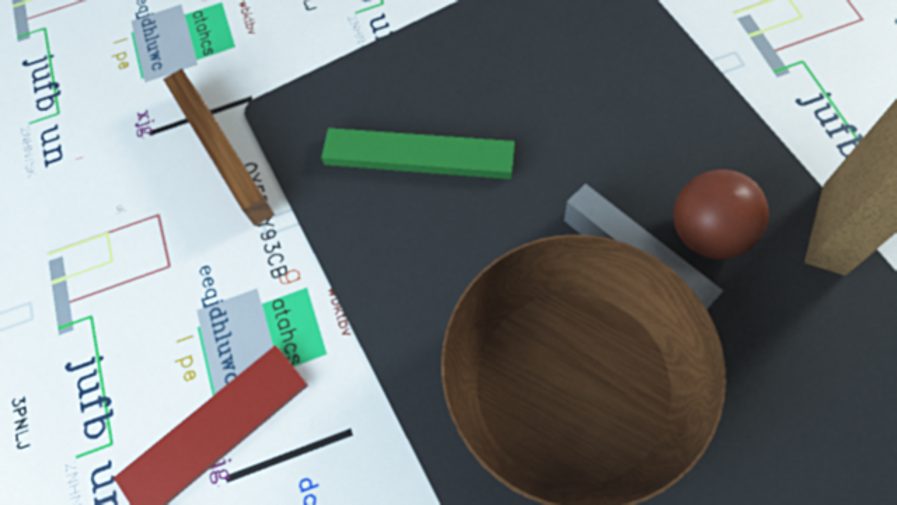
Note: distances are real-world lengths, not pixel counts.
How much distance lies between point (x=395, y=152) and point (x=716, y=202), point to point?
approx. 16.6 centimeters
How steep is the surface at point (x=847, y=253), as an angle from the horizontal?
approx. 90°
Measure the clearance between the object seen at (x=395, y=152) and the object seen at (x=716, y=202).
approx. 8.5 centimeters
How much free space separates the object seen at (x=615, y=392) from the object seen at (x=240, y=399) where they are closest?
approx. 7.4 centimeters
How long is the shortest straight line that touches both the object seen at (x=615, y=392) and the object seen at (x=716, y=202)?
approx. 2.9 centimeters
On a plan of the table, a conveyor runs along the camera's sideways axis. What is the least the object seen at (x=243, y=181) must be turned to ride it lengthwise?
approx. 57°
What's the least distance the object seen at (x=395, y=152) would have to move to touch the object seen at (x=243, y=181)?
approx. 3.8 centimeters
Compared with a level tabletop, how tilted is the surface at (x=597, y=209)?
approx. 0°
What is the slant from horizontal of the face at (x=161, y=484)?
approx. 0°
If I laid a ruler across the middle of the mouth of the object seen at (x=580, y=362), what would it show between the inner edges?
approx. 11.5 centimeters
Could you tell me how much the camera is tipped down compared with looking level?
approx. 67°
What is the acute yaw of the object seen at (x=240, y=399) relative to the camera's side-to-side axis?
approx. 41°
